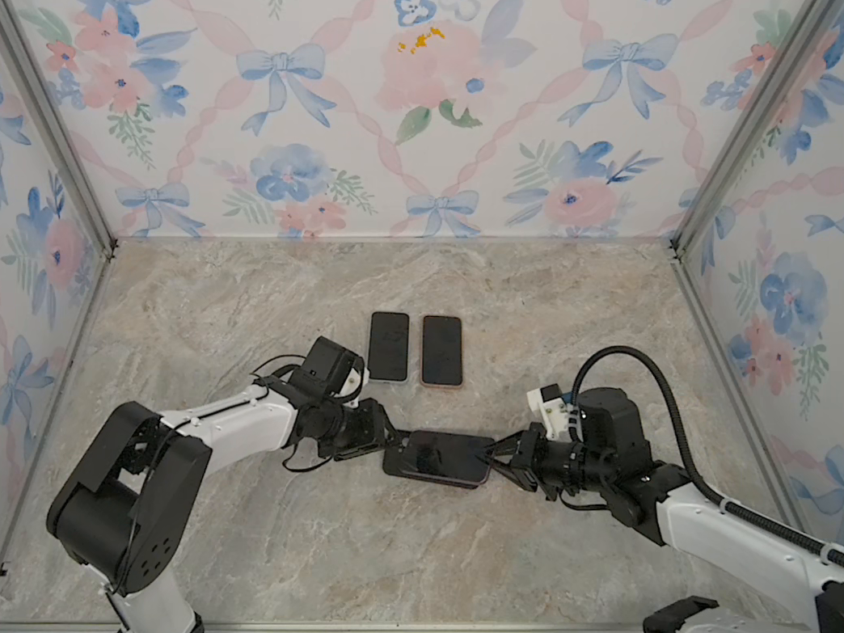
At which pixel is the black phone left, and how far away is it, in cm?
(388, 343), 107.1 cm
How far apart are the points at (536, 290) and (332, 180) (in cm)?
44.6
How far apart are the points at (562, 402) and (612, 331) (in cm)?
33.8
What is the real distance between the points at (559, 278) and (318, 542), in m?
0.677
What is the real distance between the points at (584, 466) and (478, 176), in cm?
61.0
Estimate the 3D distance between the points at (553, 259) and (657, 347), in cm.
25.9
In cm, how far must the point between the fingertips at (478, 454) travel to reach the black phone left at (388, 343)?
28.9
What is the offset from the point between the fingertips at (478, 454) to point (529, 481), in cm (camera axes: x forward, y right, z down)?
-7.9, 4.9, 1.4
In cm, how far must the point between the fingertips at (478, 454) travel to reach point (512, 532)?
13.3
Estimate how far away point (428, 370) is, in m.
1.040
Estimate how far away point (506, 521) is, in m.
0.883
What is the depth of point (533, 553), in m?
0.854
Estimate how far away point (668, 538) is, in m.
0.614
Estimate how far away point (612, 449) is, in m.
0.688
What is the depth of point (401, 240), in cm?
125.5
